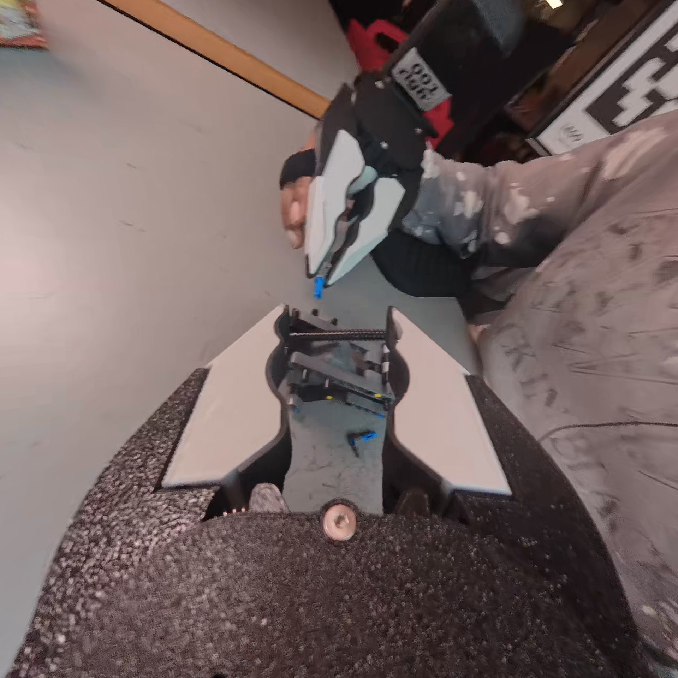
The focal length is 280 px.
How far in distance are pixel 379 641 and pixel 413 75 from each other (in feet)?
0.923

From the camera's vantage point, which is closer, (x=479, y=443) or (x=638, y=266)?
(x=479, y=443)

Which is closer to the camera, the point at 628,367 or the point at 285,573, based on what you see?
the point at 285,573

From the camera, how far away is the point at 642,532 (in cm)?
21.2

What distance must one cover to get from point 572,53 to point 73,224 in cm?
491.7

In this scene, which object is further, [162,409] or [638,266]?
[638,266]

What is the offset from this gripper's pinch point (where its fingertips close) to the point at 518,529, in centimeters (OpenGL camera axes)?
(3.4, -5.1, 9.8)

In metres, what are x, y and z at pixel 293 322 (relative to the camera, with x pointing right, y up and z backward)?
(-0.028, 0.010, -0.180)

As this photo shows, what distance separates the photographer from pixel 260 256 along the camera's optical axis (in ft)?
0.883

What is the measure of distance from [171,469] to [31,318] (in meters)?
0.171

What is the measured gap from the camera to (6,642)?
0.104 meters

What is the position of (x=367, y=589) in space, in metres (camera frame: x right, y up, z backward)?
(0.004, -0.039, -0.044)

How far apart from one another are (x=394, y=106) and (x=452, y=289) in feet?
0.778

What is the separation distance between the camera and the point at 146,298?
0.197m

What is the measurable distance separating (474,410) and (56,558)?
6.55 inches

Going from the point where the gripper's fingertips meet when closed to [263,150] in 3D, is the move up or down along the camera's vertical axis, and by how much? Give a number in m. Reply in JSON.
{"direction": "up", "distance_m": 0.232}

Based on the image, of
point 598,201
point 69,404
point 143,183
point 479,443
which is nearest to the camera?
point 479,443

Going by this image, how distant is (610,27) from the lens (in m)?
2.825

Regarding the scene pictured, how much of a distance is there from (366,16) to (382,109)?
3.553 m

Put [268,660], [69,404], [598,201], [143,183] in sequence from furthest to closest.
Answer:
1. [598,201]
2. [143,183]
3. [69,404]
4. [268,660]

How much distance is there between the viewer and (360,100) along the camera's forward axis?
0.197m

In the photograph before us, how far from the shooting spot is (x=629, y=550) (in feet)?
0.717

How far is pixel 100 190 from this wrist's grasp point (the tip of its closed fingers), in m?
0.225

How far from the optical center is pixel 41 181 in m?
0.204

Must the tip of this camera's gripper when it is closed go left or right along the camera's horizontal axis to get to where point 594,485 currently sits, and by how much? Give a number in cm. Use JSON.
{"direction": "right", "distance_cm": 21.4}

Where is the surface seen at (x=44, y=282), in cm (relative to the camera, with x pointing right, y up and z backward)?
(-17.8, 3.4, -17.2)

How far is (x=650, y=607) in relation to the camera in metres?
0.209
